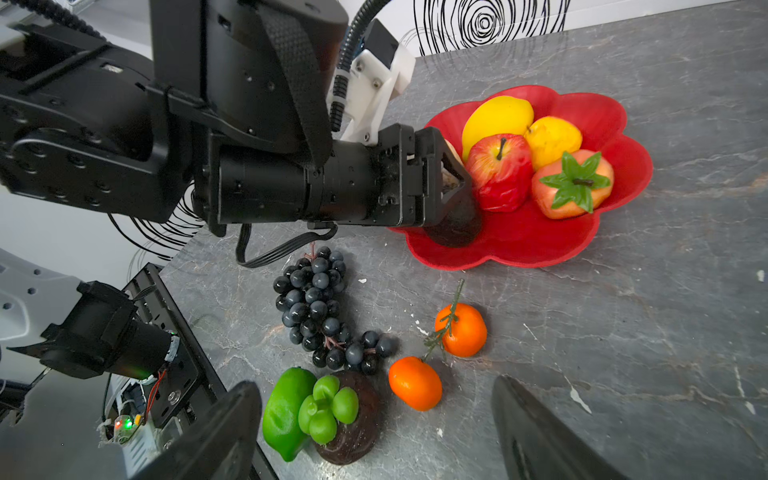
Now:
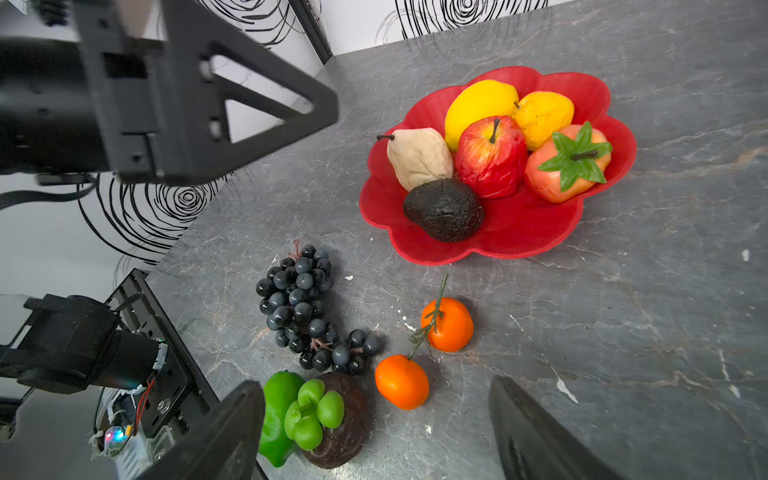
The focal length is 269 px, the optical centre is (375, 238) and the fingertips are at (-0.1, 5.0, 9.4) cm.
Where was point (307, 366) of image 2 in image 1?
[319, 364]
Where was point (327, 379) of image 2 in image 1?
[341, 375]
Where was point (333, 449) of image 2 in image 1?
[346, 444]
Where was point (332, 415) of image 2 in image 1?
[347, 410]
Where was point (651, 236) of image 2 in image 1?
[666, 253]
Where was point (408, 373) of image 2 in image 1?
[421, 374]
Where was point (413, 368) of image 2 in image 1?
[426, 370]
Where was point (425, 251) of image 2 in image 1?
[441, 257]
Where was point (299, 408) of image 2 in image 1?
[315, 401]
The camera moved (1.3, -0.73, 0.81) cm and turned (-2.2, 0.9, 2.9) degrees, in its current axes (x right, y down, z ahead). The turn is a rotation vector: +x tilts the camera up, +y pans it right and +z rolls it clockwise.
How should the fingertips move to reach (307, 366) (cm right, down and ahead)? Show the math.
Match in image 1: (319, 364)
Lens distortion: small
Corrected for the turn = (319, 364) rotated by (2.2, -0.9, -2.9) degrees = (322, 355)
Shift in x = 322 - 307 = 15 px
Pixels from centre = 322 - 375 = -53 px
Depth = (focal length * move right - pixels from centre * move ahead) / shift = (269 * 1.3 - (-53) * 0.81) / 15 = (349.7 - (-42.93)) / 15 = 392.63 / 15 = 26.2 cm
Right of the camera ≈ -6.7 cm
Down from the camera ≈ 11.7 cm
Offset = (right, down, depth) - fingertips = (-6.7, 11.7, 26.2) - (-0.1, 5.0, 9.4) = (-6.6, 6.7, 16.8) cm
Between the fingers? no
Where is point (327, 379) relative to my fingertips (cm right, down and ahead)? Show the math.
Match in image 1: (341, 375)
Lens distortion: small
Corrected for the turn = (341, 375) rotated by (2.2, -0.9, -2.9) degrees = (344, 364)
Shift in x = 344 - 327 = 17 px
Pixels from centre = 344 - 375 = -31 px
Depth = (focal length * move right - pixels from centre * move ahead) / shift = (269 * 1.3 - (-31) * 0.81) / 17 = (349.7 - (-25.11)) / 17 = 374.81 / 17 = 22.0 cm
Right of the camera ≈ -3.9 cm
Down from the camera ≈ 10.8 cm
Offset = (right, down, depth) - fingertips = (-3.9, 10.8, 22.0) - (-0.1, 5.0, 9.4) = (-3.8, 5.8, 12.6) cm
Between the fingers? no
